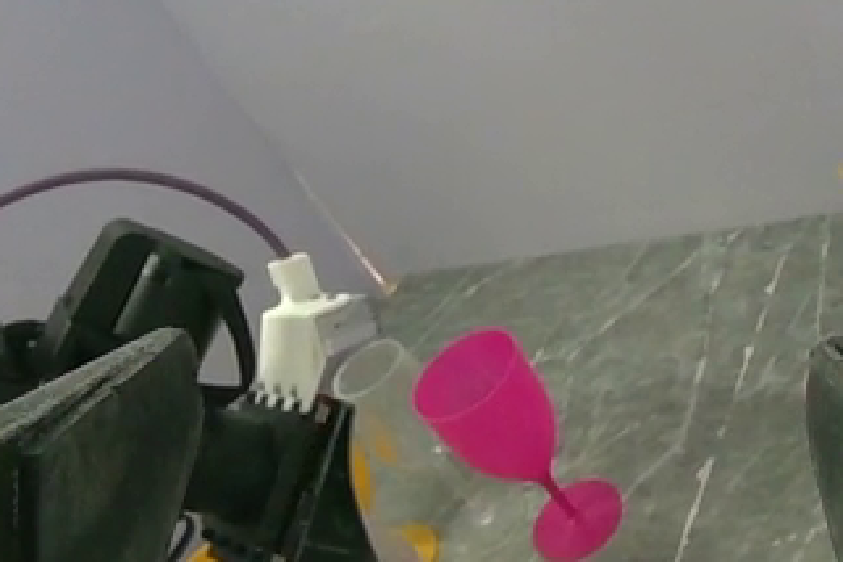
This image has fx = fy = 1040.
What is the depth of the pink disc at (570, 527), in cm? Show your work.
Real span ≈ 7.2 cm
Edge pixels: (540, 550), (619, 493)
Span in pixels = √((619 − 540)² + (550 − 493)²) = 97 px
Distance from the camera = focal length × real span ÷ span in pixels = 1040 × 7.2 ÷ 97 = 77.2 cm
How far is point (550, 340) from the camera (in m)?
0.979
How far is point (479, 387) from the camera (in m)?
0.731
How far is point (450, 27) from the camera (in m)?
0.946
